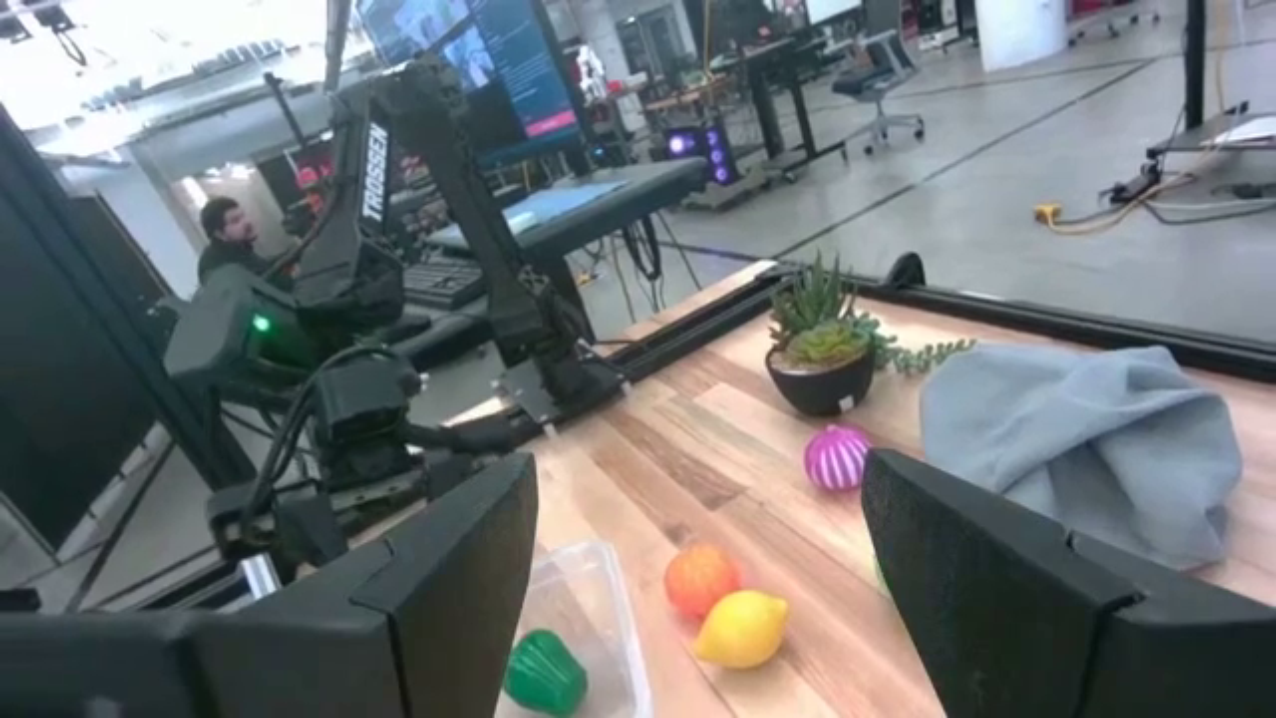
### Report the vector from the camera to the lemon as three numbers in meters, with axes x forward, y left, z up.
(0.389, -0.062, -0.161)

